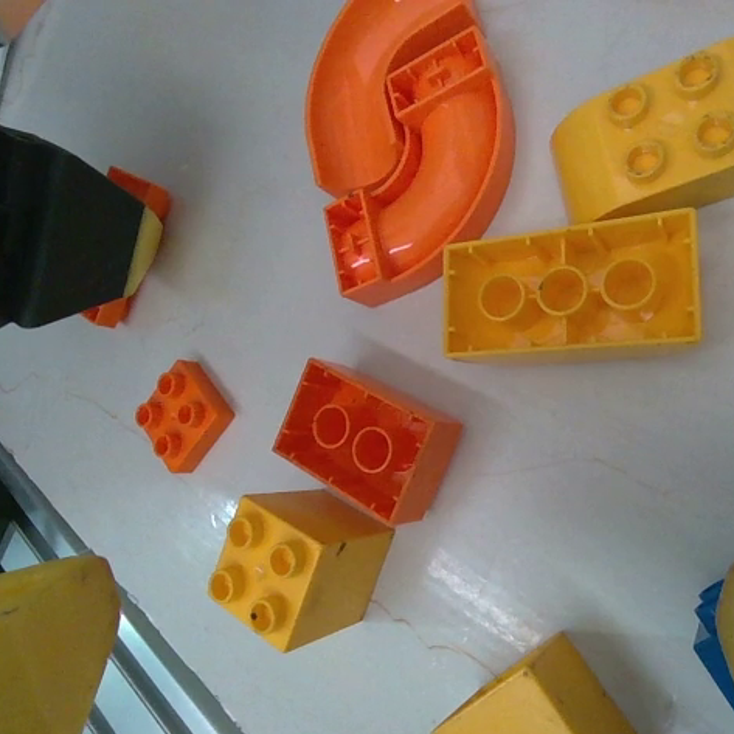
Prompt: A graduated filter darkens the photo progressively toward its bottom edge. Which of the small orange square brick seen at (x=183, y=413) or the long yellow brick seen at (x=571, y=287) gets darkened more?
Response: The small orange square brick.

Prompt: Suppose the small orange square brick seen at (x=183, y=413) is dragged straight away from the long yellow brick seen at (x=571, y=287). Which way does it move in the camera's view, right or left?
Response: Left.

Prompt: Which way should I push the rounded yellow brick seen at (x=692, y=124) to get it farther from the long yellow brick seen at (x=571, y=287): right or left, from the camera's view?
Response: Right.

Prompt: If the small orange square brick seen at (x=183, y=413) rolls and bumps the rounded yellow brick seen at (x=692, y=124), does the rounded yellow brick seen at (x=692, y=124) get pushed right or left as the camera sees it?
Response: Right.

